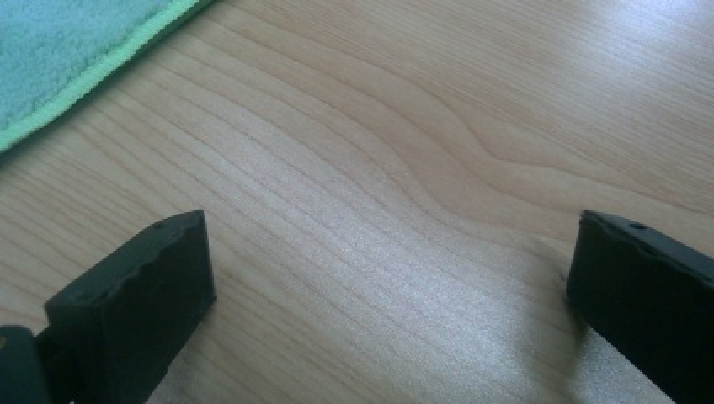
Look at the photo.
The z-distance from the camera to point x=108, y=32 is 13 cm.
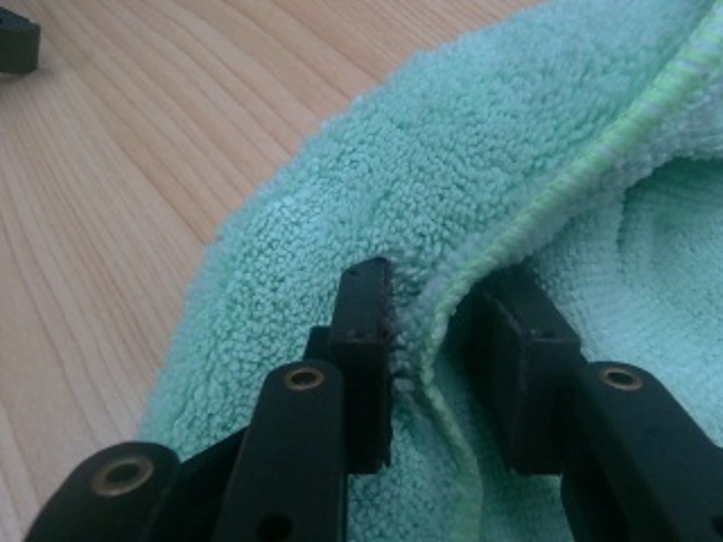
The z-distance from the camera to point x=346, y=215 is 10 cm.
